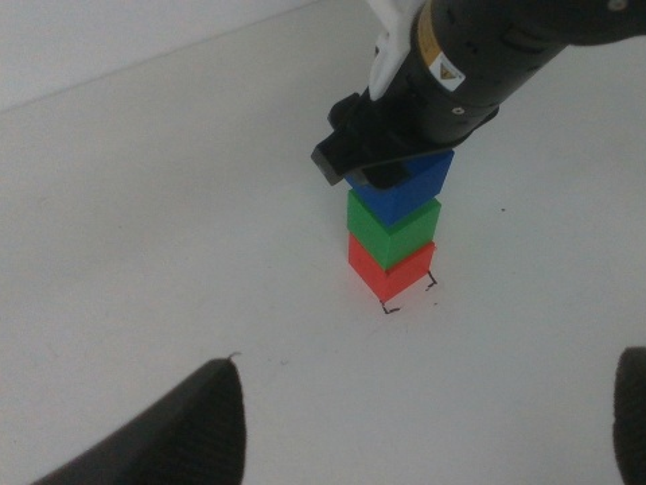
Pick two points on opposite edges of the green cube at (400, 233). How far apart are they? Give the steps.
Actual span: about 6.4 cm
Edge pixels: (349, 228), (432, 237)
Span in the image = sqrt((432 - 349)^2 + (237 - 228)^2) = 83 px
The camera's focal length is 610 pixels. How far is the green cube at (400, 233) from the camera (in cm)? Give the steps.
Distance = focal length * actual span / span in the image = 610 * 6.4 / 83 = 47.0 cm
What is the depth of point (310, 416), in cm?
45.6
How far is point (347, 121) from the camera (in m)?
0.333
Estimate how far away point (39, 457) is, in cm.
42.6
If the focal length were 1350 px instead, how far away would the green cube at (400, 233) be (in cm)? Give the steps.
Distance = focal length * actual span / span in the image = 1350 * 6.4 / 83 = 104.1 cm
